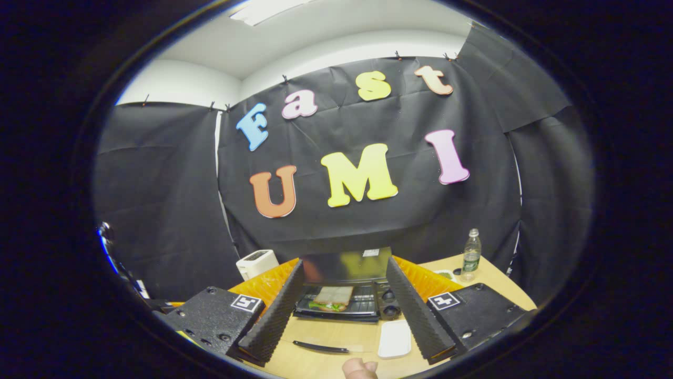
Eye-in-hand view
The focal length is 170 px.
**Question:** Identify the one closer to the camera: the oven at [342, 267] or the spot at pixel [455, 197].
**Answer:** The oven at [342, 267].

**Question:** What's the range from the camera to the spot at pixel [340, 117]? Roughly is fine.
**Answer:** 84 cm.

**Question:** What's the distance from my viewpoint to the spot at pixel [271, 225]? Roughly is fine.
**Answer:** 91 cm.

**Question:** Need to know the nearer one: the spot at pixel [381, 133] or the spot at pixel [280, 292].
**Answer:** The spot at pixel [280, 292].

